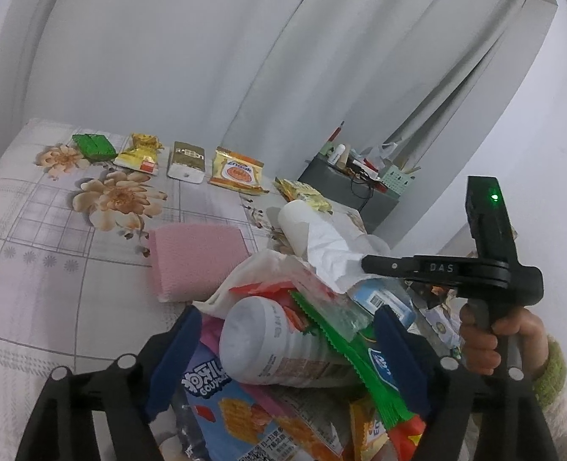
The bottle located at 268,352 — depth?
14.8 cm

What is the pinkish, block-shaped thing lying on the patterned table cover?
It looks like a soft, rounded rectangular block, perhaps a sponge.

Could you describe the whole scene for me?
A table with a checked, flower-patterned cover holds a row of small packets near the back and a jumbled heap of wrappers and other packaging closer to the camera. Dark gripper parts reach in from the bottom, while a hand on the right holds a black device over the heap. Pale grey curtains or fabric hang behind it all.

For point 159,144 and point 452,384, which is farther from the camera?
point 159,144

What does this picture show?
It shows a black gripper and a hand-held black device over a pile of colourful packaging on a patterned table.

